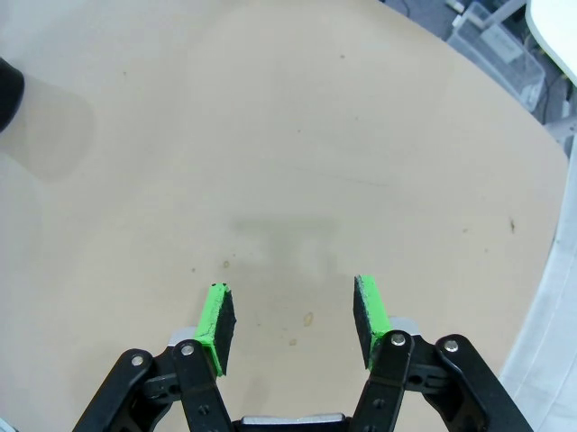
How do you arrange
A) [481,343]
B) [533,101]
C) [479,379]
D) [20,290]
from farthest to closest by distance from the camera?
[533,101] → [481,343] → [20,290] → [479,379]

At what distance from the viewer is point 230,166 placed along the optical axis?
0.252 metres

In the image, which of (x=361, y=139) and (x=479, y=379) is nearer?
(x=479, y=379)

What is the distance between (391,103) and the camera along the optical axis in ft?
0.888

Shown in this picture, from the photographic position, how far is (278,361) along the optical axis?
0.248 meters

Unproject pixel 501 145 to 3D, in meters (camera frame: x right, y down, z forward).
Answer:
(0.221, -0.080, 0.285)

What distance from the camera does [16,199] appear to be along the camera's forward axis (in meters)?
0.227

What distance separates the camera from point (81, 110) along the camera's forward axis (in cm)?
23.9

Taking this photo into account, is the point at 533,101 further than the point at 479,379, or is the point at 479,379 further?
the point at 533,101

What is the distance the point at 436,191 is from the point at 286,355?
192mm

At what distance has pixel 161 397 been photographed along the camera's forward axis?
9.0 cm

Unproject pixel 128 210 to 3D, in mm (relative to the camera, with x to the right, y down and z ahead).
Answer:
(-129, -10, 241)

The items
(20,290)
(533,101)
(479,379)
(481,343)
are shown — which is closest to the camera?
(479,379)

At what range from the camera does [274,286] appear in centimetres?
25.1

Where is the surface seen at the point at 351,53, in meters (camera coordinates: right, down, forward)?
(0.057, -0.155, 0.269)

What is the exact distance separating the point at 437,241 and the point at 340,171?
0.353 ft

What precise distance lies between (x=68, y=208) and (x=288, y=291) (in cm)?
20.0

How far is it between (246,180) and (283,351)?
140mm

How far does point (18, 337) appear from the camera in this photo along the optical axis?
0.220 m

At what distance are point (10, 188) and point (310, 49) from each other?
0.310m

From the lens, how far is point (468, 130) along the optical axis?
0.918ft

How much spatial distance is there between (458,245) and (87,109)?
1.171ft
